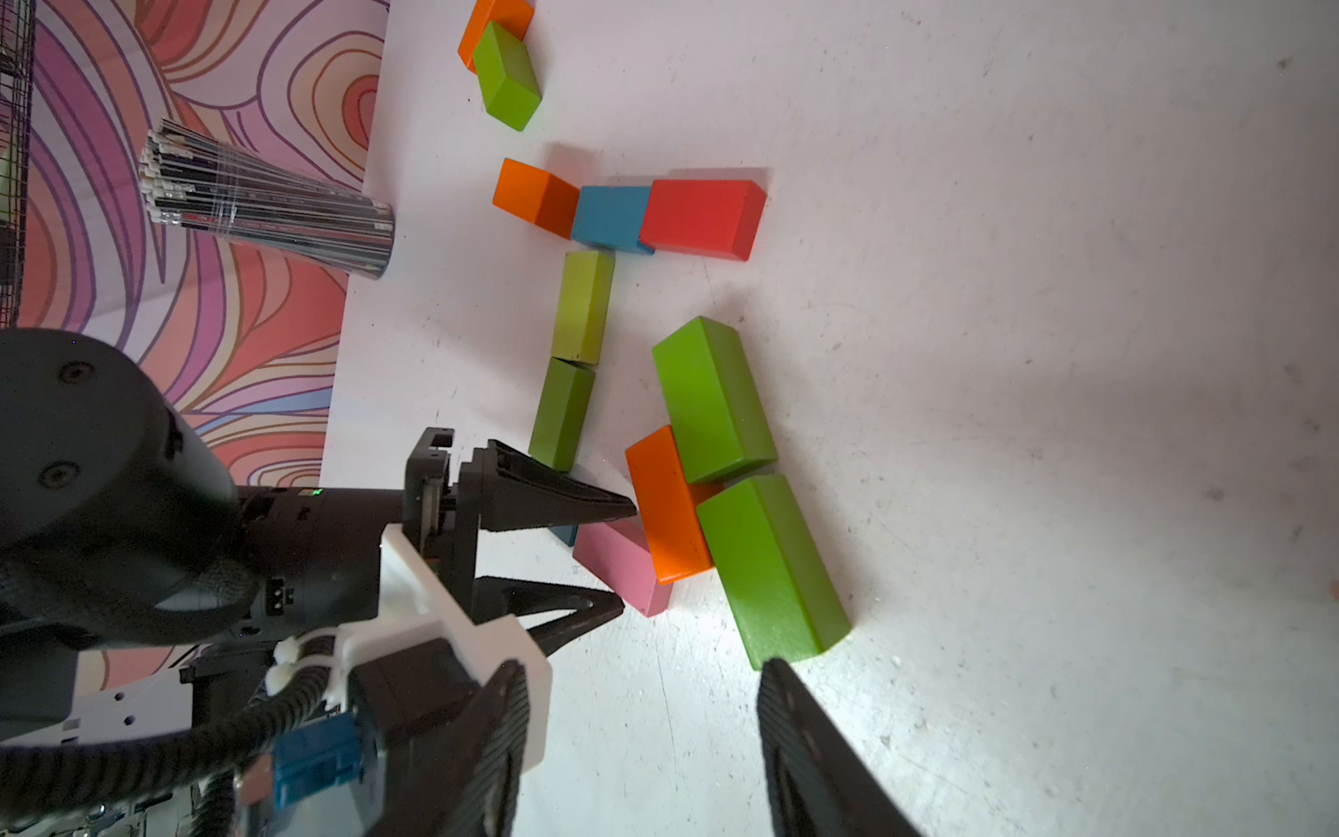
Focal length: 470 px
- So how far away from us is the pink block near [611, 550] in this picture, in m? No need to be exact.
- about 0.24m
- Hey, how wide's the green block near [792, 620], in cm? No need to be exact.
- about 4cm
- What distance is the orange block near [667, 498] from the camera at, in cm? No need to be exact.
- about 21cm
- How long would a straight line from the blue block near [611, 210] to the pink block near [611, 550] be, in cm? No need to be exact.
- about 17cm
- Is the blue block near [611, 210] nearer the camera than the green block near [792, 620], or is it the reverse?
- the green block
